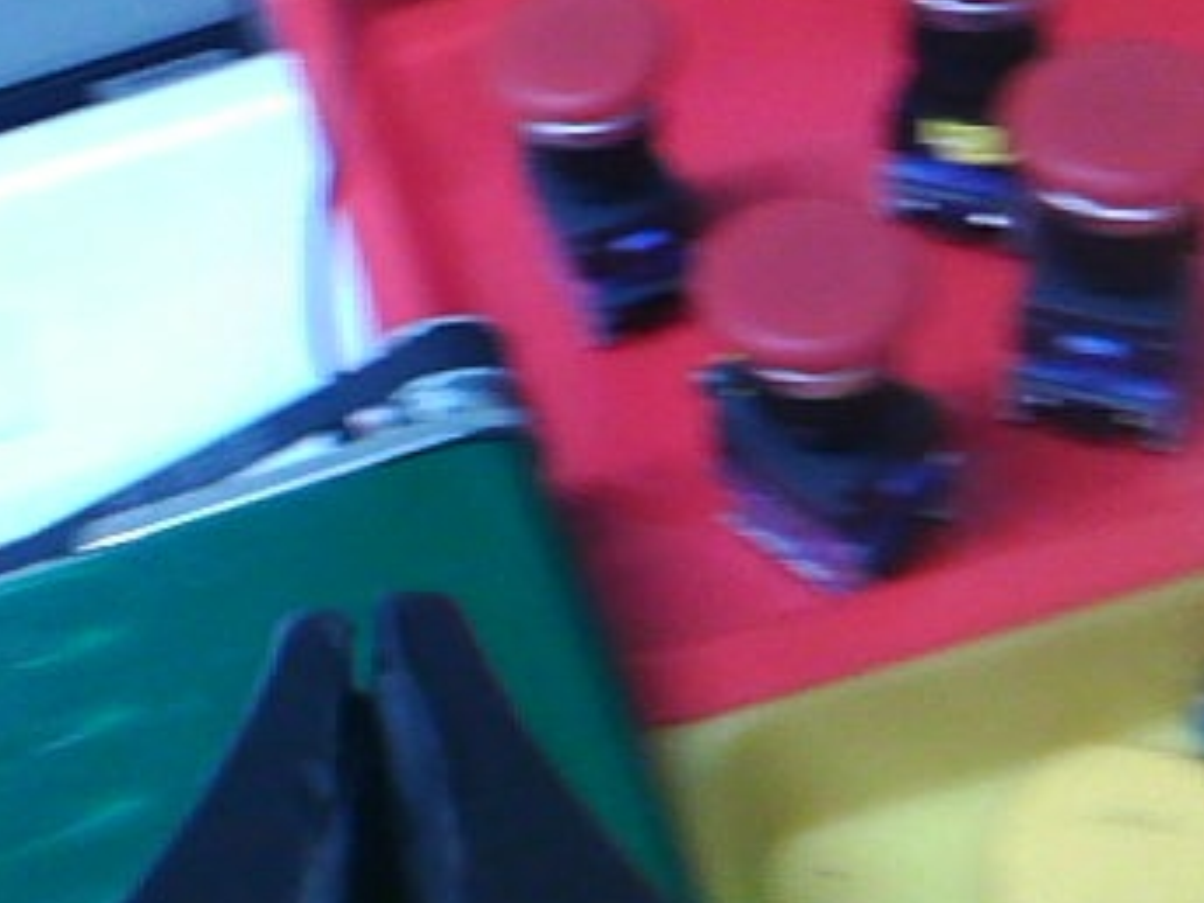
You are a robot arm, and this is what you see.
[request] Should the camera pan left to bring the yellow tray seen at [834, 810] to the centre of the shot?
[reply] no
[request] Suppose this photo were printed on window glass so it reads correctly from indoors. Seen from indoors, is the yellow button seen at [1153, 897] to the right or left of the red button seen at [810, 278]?
[reply] right
[request] Counting sideways only, which of the yellow button seen at [1153, 897] or the red button seen at [810, 278] sits farther from the left side of the frame?
[reply] the yellow button
[request] Which side of the photo, top or bottom, should a crop start from so that the yellow button seen at [1153, 897] disappears before the red button seen at [810, 278]?
[reply] bottom
